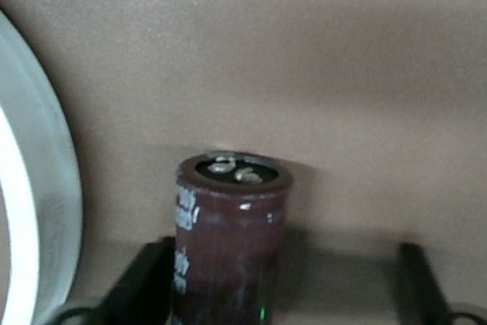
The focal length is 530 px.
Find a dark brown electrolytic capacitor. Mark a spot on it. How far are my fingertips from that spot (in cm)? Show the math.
Where the fingertips would meet: pixel (281, 285), depth ≈ 16.4 cm
Dark brown electrolytic capacitor: pixel (226, 286), depth ≈ 12.5 cm
Ahead = object depth - fingertip depth = 12.5 - 16.4 = -3.9 cm
Right of the fingertips ≈ -1.1 cm
Down from the fingertips ≈ -1.5 cm
Total distance = √(ahead² + right² + down²) = √((-3.9)² + (-1.1)² + (-1.5)²) = 4.3 cm
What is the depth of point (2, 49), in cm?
13.5
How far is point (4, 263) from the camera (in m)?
0.159
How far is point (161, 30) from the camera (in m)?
0.144
